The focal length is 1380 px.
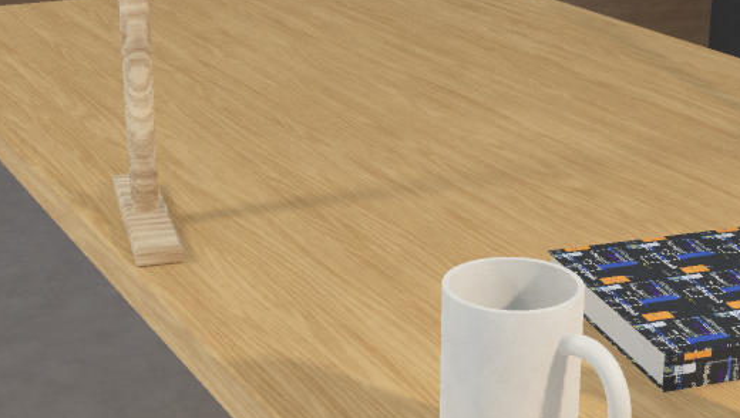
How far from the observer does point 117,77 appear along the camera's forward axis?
1.355 m

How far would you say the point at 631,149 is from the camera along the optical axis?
1138 mm

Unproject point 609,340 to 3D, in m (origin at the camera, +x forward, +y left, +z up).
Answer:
(0.795, -0.138, -0.076)

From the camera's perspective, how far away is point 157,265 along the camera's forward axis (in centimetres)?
90.6

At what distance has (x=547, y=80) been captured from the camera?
4.428 feet

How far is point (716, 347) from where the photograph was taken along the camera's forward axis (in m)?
0.739

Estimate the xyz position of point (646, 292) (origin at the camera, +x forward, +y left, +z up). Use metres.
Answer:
(0.807, -0.163, -0.049)

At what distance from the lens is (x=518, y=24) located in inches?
62.35

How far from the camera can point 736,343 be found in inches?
29.20

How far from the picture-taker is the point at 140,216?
3.143 ft

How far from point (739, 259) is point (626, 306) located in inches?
4.29

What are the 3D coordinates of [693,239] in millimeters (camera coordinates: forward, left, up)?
(886, -209, -20)

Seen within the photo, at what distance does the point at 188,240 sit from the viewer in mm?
948
